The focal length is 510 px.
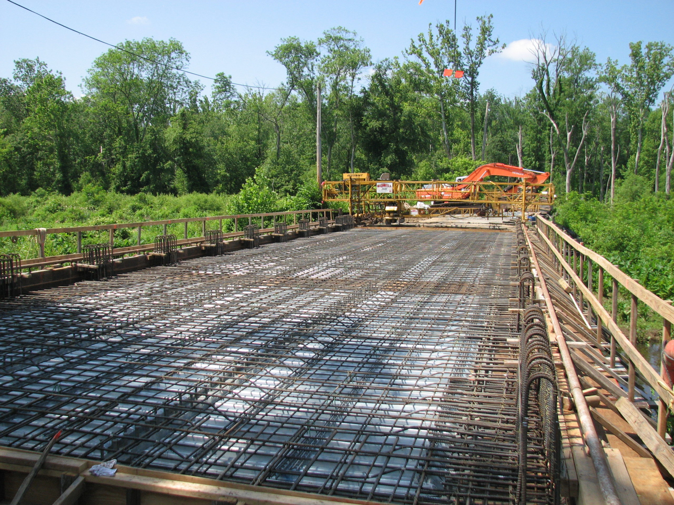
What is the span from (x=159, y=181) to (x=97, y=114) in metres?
11.3

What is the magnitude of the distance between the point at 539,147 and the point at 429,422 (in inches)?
2583

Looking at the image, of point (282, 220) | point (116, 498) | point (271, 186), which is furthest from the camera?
point (271, 186)

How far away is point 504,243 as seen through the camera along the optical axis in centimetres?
1633

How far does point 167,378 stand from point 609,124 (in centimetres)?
6787

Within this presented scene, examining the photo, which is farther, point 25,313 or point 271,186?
point 271,186

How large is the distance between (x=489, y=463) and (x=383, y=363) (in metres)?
1.95

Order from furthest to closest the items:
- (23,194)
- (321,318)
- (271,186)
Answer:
(23,194) > (271,186) > (321,318)

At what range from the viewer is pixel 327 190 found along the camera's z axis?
24.6m

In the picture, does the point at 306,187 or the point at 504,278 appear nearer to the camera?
the point at 504,278

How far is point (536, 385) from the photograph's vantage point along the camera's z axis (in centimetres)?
372

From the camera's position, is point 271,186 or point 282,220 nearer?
point 282,220

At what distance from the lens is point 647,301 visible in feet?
13.2

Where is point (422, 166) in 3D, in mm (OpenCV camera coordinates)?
(8751, -8778, 51906)

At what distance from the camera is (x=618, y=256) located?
54.9ft

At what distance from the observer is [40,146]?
49156 mm

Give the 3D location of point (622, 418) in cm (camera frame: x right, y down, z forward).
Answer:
(291, 169, 520)

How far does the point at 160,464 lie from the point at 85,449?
0.58 metres

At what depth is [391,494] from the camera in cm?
277

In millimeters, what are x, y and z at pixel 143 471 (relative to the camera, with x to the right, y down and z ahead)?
(-1063, 1206, 2807)

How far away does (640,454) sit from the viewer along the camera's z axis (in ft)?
14.4

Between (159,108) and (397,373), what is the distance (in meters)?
55.4

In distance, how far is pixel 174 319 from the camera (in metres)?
6.43
